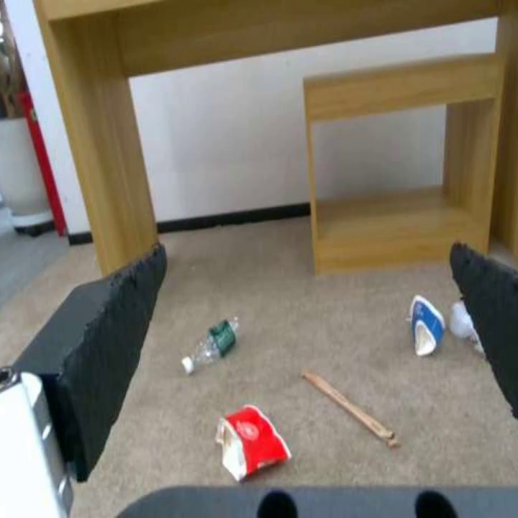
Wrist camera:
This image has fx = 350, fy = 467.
A gripper closing on the red cup seen at [250, 440] needs an opening of about 11.1 centimetres.
Seen from the camera, the red cup seen at [250, 440] lies at a depth of 66.0 centimetres.
